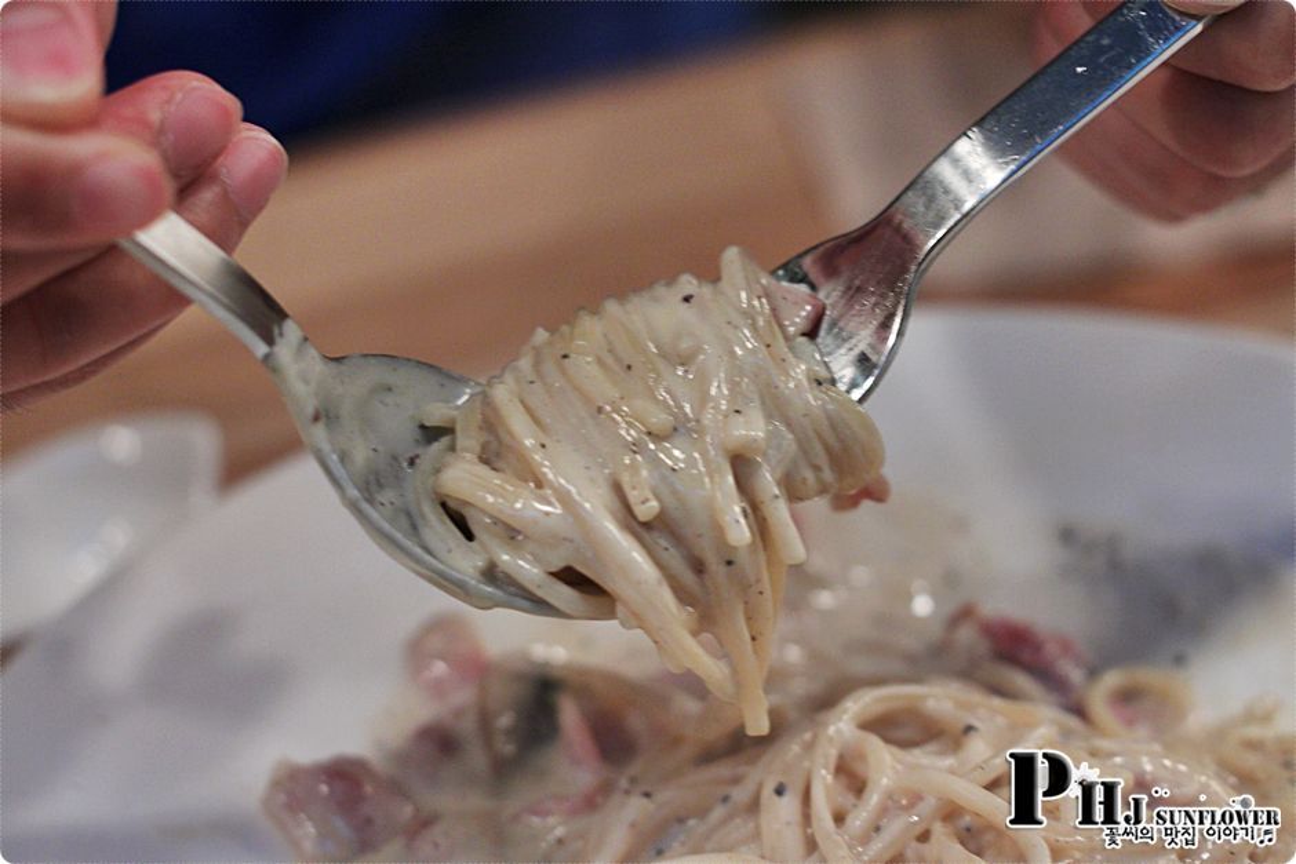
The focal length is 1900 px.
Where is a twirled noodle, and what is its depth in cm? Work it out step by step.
Location: (658, 469)
Opposite edges: (426, 518), (873, 427)
Span in the image = sqrt((873 - 426)**2 + (518 - 427)**2) = 456 px
Actual span ~ 6.2 cm
Depth = focal length * actual span / span in the image = 1900 * 6.2 / 456 = 25.8 cm
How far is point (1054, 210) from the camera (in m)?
0.443
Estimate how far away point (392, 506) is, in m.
0.263
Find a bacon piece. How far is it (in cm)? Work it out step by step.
Location: (1027, 649)
Opposite edges: (954, 612), (1085, 681)
Span in the image = sqrt((1085 - 954)**2 + (681 - 612)**2) = 148 px
Actual span ~ 2.5 cm
Depth = focal length * actual span / span in the image = 1900 * 2.5 / 148 = 32.1 cm
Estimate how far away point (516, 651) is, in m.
0.338
